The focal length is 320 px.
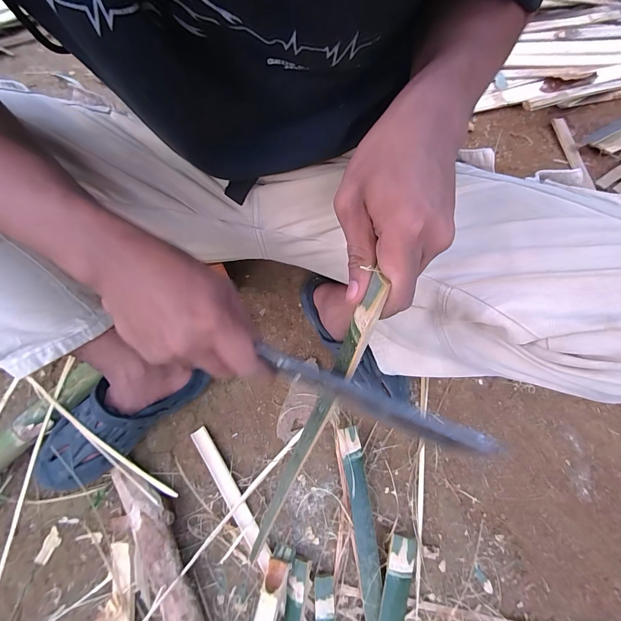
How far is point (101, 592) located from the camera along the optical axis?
1.602 ft

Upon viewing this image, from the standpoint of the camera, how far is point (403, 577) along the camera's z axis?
0.45m

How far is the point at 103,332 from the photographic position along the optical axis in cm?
42.4

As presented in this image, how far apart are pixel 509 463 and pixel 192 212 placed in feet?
2.00

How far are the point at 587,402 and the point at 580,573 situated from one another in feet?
0.86

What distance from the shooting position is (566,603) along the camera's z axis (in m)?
0.47

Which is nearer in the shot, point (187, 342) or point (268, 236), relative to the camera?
point (187, 342)

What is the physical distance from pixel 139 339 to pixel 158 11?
0.21 metres

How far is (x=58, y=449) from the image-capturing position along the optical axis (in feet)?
1.53

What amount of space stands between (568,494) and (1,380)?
0.96 metres

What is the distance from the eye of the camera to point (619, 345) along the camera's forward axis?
211mm

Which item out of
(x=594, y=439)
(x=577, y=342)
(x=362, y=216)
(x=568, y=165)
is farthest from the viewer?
(x=568, y=165)

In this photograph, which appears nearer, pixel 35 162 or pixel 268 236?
pixel 35 162

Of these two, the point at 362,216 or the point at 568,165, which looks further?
the point at 568,165

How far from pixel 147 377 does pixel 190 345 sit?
30.4 centimetres

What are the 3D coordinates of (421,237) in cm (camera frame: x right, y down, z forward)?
(6.0, -4.0, 17.2)

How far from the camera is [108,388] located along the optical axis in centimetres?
47.2

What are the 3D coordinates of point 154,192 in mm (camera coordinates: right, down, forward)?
(-170, -129, 354)

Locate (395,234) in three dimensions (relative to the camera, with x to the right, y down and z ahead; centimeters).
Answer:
(4.7, -4.2, 17.4)

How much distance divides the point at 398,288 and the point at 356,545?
1.491ft

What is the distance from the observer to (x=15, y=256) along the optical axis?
35.4 centimetres

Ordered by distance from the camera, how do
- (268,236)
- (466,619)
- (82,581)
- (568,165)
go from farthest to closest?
1. (568,165)
2. (82,581)
3. (466,619)
4. (268,236)

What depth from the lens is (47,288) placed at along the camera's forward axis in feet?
1.24
